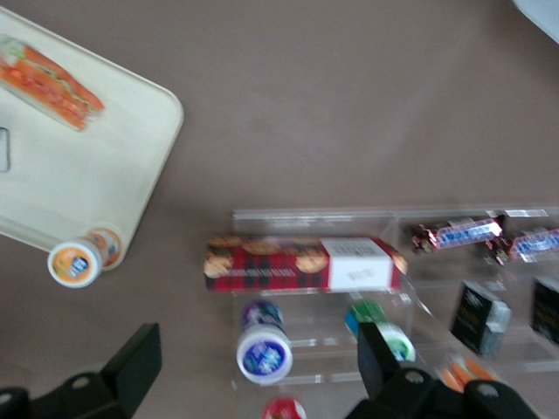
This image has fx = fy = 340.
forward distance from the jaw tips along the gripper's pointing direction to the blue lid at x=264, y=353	16.6 centimeters
